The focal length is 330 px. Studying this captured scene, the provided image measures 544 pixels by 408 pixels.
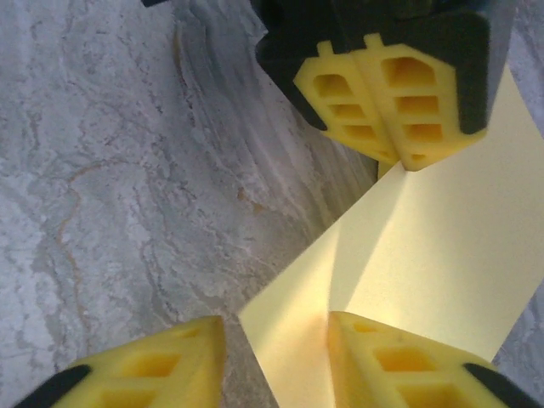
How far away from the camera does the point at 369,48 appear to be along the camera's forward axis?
0.068 m

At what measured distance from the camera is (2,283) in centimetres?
8.5

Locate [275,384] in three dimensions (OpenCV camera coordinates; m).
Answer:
(0.001, 0.053, 0.096)

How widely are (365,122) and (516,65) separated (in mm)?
194

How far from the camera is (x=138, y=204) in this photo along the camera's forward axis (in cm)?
10.3

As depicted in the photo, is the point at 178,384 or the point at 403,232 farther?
the point at 403,232

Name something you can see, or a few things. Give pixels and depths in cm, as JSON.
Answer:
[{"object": "sheet", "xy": [425, 255], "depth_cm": 13.1}]

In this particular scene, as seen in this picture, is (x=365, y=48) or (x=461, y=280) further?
(x=461, y=280)

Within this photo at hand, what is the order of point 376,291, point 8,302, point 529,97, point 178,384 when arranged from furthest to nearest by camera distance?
point 529,97
point 376,291
point 8,302
point 178,384

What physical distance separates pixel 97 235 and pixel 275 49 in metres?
0.072

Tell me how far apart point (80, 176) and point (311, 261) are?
76 millimetres

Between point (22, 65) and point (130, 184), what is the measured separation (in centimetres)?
4.8

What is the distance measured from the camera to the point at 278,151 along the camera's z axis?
0.419ft

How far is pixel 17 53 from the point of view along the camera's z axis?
10.0 cm

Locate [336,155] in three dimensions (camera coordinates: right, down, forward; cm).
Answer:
(2.6, -2.0, 13.8)

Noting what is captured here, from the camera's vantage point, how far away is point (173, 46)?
0.121 metres

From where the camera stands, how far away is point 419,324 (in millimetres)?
123

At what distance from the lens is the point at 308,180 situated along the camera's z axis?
0.426 ft
